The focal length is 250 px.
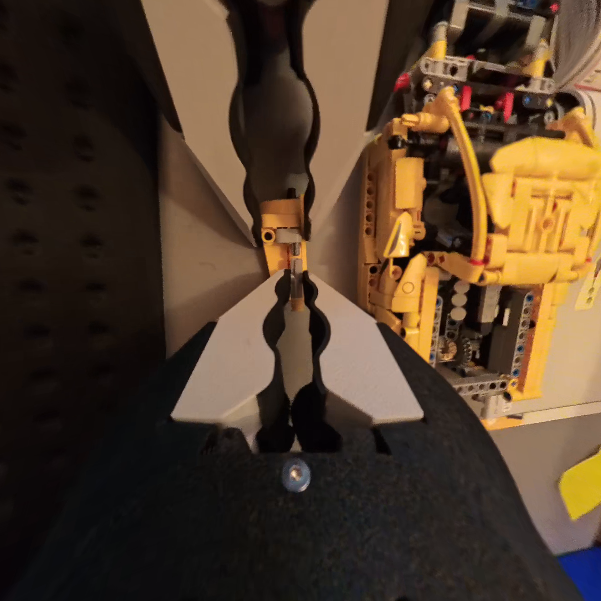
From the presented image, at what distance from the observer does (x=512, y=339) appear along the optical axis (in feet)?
0.52

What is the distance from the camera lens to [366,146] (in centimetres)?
15.1

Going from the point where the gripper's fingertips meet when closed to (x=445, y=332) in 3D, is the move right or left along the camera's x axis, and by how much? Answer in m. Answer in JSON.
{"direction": "right", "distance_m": 0.092}

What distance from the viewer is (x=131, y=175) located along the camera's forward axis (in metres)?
0.12

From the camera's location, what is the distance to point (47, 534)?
138 mm

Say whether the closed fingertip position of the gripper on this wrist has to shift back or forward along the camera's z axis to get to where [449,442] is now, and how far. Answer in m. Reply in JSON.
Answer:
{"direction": "back", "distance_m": 0.094}

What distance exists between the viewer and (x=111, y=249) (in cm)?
12.3

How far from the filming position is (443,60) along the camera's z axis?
130 millimetres

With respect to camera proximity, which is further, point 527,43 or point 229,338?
point 527,43

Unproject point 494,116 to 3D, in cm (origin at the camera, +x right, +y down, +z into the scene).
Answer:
(10.2, -9.7, 13.2)

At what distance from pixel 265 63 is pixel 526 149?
0.14 metres

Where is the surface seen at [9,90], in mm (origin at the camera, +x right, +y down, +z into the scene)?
(-117, -84, 101)

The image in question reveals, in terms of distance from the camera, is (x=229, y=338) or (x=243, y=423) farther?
(x=229, y=338)

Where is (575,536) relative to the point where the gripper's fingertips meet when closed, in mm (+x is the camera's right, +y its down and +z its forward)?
(319, 287, 139)

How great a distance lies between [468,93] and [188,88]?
0.470 feet

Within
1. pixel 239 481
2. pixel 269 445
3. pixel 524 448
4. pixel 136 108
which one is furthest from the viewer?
pixel 524 448

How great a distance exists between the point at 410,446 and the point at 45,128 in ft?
0.58

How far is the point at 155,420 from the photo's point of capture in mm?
63

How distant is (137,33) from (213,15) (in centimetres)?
2.4

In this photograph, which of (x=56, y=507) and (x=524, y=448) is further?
(x=524, y=448)

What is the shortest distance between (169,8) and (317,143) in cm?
5.7

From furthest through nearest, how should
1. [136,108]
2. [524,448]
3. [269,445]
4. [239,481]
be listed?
[524,448]
[269,445]
[136,108]
[239,481]

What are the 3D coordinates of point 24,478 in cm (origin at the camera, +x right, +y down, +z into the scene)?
(-14.2, 9.2, 13.0)

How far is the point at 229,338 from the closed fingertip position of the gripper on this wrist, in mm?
74

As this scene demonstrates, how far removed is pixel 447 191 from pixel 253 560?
16.4cm

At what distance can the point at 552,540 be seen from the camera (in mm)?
283

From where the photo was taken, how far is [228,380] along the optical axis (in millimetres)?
73
